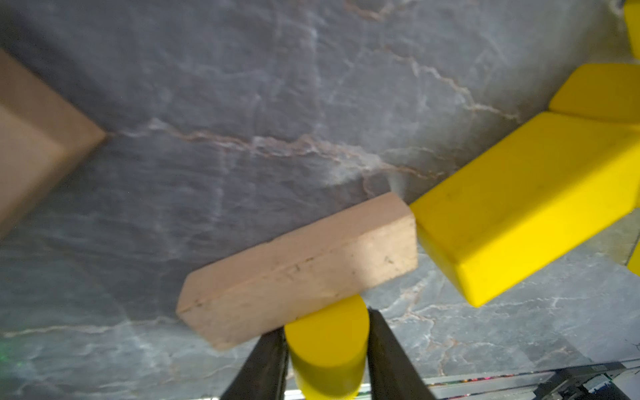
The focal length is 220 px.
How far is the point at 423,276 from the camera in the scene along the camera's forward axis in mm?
112

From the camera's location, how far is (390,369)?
64mm

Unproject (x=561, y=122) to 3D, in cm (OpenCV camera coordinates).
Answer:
(7.7, -2.3, 7.2)

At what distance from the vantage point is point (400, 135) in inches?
2.80

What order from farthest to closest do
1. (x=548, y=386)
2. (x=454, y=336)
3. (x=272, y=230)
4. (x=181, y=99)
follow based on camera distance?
(x=548, y=386) > (x=454, y=336) > (x=272, y=230) > (x=181, y=99)

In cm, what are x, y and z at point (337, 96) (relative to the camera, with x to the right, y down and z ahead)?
(0.4, -2.6, 6.1)

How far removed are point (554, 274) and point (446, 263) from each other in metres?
0.138

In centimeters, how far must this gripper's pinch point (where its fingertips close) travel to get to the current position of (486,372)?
20.8

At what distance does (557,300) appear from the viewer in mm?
167

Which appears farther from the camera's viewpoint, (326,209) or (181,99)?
(326,209)

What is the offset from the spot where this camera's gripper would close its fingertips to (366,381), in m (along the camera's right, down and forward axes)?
(0.030, 0.070, 0.062)

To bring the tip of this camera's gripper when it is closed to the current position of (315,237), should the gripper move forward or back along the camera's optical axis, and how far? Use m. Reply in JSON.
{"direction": "back", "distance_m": 0.024}

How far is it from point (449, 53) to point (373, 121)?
1.05 inches

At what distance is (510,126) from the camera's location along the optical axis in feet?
0.264

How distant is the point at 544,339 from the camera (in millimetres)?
197

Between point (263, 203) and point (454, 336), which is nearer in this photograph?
point (263, 203)

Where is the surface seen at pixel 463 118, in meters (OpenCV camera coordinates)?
(0.046, -0.024, 0.074)

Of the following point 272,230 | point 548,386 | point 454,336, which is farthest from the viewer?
point 548,386

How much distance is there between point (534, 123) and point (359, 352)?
0.093 m

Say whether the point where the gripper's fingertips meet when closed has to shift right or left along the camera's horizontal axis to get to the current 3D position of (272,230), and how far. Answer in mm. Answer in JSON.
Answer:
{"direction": "left", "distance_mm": 17}

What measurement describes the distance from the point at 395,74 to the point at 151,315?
112 mm

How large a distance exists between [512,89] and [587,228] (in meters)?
0.046

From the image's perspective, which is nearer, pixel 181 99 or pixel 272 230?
pixel 181 99

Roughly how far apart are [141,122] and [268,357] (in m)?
0.070

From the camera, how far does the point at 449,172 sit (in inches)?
3.29

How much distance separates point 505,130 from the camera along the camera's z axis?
0.264 ft

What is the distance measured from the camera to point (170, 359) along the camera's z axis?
95mm
